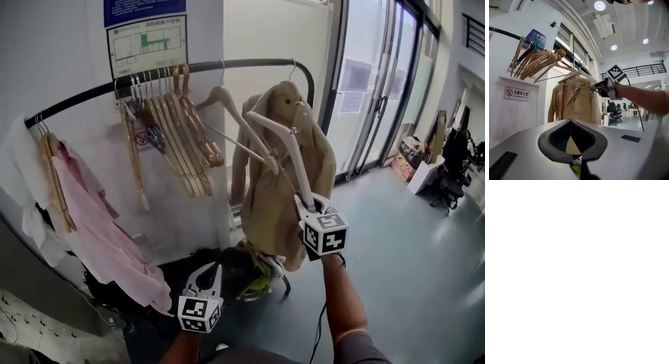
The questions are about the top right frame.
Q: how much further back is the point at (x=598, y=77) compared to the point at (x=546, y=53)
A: 3679 millimetres
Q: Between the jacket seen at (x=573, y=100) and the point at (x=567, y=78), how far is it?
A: 259 millimetres
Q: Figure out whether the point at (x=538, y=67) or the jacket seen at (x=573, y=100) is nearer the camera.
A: The point at (x=538, y=67)
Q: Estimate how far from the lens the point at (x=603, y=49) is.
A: 4109 millimetres
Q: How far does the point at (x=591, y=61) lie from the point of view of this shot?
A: 4237 millimetres
